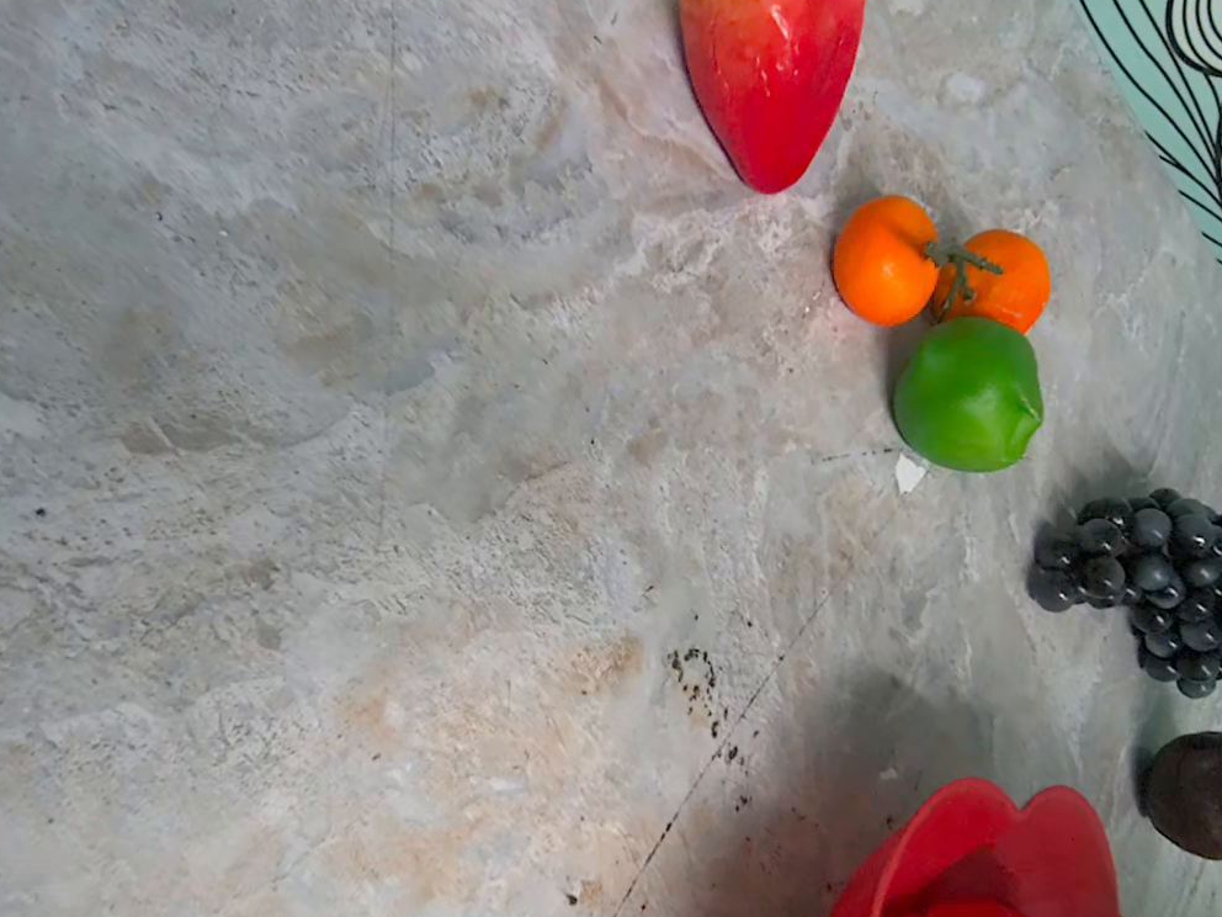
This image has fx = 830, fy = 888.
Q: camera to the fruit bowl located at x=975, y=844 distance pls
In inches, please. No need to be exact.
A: 12
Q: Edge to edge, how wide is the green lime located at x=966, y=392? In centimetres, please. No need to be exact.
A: 5
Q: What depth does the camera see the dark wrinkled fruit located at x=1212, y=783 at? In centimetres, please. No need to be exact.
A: 42
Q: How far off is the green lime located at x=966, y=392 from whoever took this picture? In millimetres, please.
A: 305
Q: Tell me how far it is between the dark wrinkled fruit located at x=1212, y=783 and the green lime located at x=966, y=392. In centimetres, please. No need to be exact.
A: 27
